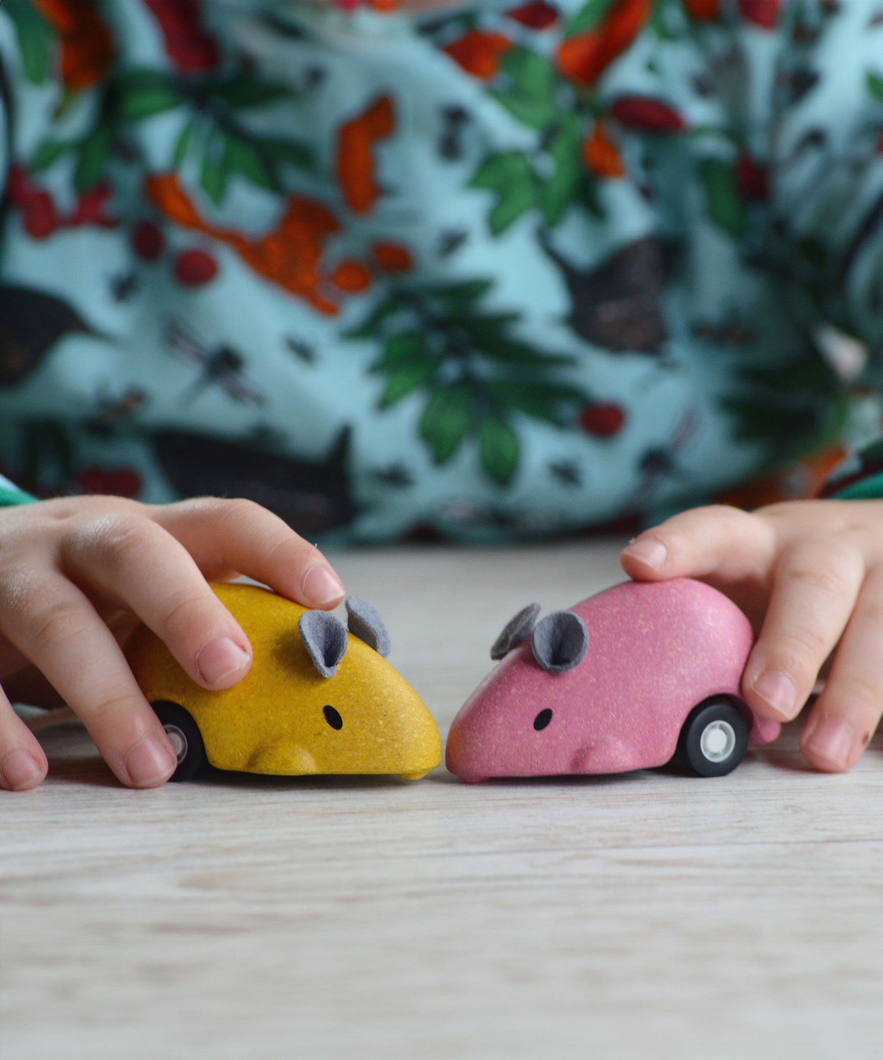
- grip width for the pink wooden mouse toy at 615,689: 0.042m
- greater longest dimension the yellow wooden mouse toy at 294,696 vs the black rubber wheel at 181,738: the yellow wooden mouse toy
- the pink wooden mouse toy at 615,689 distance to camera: 0.390m
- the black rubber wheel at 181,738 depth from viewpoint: 0.396m
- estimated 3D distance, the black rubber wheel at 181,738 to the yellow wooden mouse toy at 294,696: 0.030m
